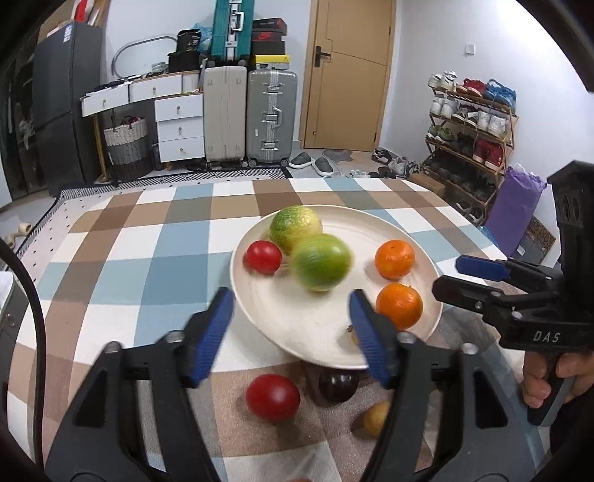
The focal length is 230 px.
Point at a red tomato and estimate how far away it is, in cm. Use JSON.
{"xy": [263, 257], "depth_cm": 19.5}
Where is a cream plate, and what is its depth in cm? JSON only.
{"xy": [371, 230], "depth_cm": 26.5}
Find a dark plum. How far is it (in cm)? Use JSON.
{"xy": [338, 386], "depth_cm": 11.4}
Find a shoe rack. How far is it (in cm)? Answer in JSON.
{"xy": [472, 141], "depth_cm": 108.1}
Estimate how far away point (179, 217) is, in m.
0.281
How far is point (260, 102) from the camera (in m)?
1.356
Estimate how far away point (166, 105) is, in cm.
118.3
